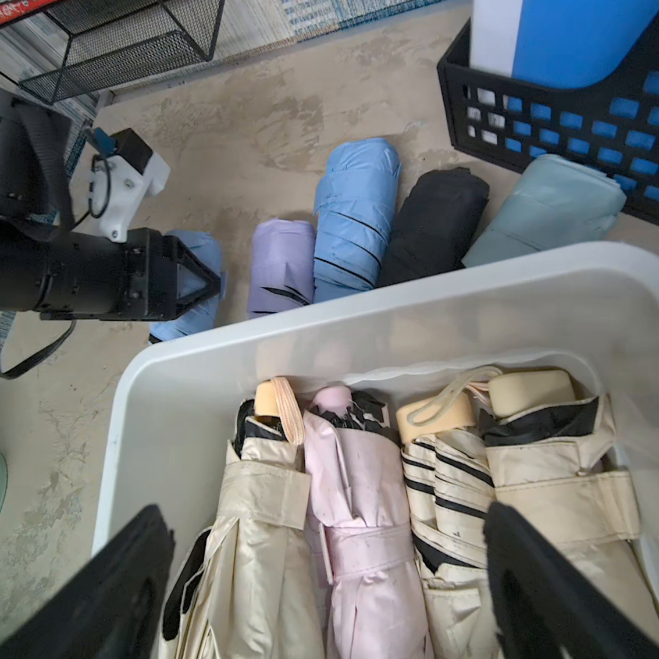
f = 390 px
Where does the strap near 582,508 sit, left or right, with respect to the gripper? right
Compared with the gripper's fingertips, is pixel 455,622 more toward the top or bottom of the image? bottom
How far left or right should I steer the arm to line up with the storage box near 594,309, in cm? 12.7 cm to the right
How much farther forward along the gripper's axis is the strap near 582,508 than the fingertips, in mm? 79 mm
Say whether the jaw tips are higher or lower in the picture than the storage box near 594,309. lower
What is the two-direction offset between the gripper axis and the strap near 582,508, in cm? 13.4 cm to the right, 9.2 cm down
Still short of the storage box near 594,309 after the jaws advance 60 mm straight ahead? yes
